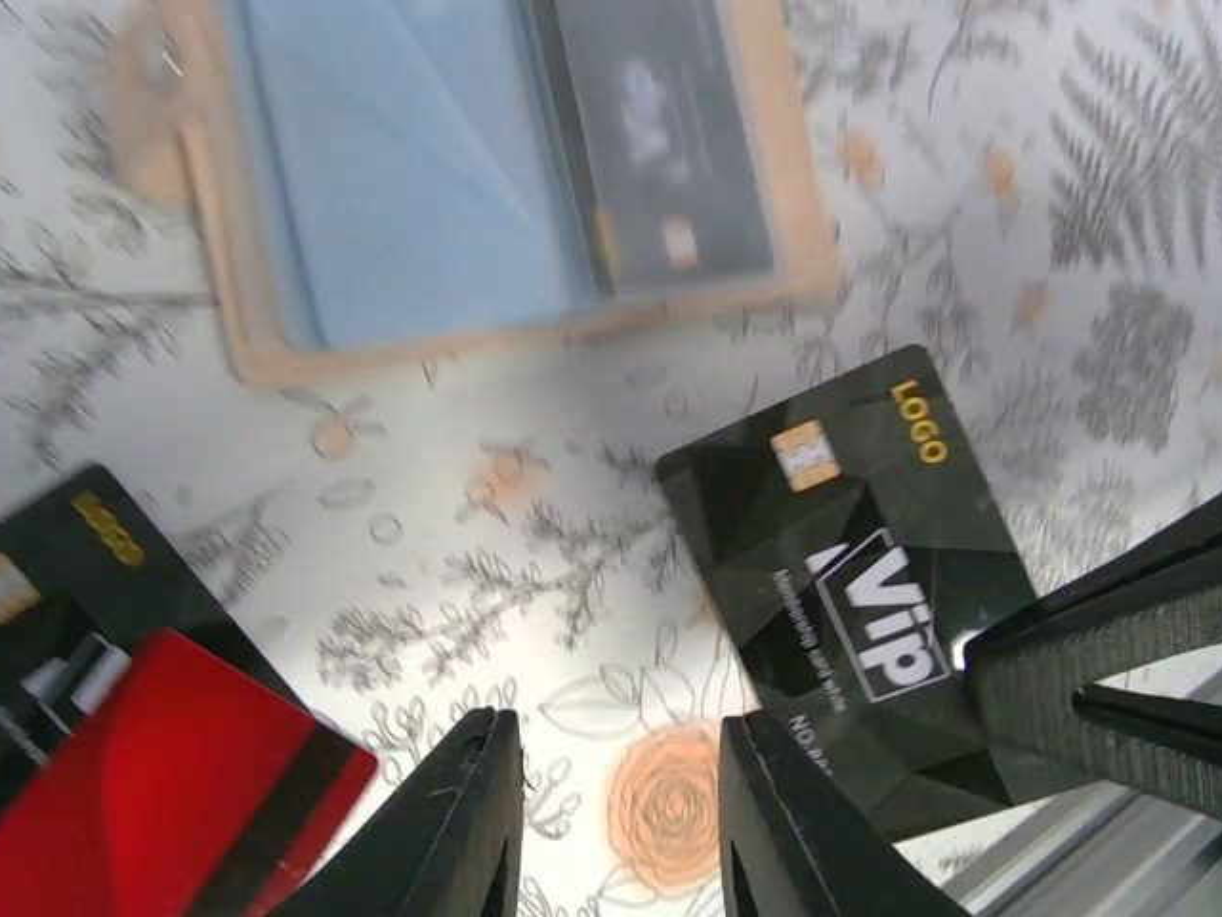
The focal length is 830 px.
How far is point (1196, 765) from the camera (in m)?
0.13
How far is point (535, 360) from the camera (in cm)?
20.0
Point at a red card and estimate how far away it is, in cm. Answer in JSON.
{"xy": [174, 820], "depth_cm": 15.9}
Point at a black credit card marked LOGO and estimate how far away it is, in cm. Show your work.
Pixel: (883, 621)
Endpoints: (852, 548), (911, 690)
Size in the image = sqrt((911 - 852)^2 + (690 - 548)^2) = 154 px
True size ≈ 2.9 cm
Depth = focal length * true size / size in the image = 830 * 2.9 / 154 = 15.6 cm
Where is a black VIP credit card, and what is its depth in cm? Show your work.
Pixel: (839, 516)
Endpoints: (787, 401), (973, 818)
Size in the image = sqrt((973 - 787)^2 + (818 - 401)^2) = 457 px
True size ≈ 8.4 cm
Depth = focal length * true size / size in the image = 830 * 8.4 / 457 = 15.3 cm
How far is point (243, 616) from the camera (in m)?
0.17
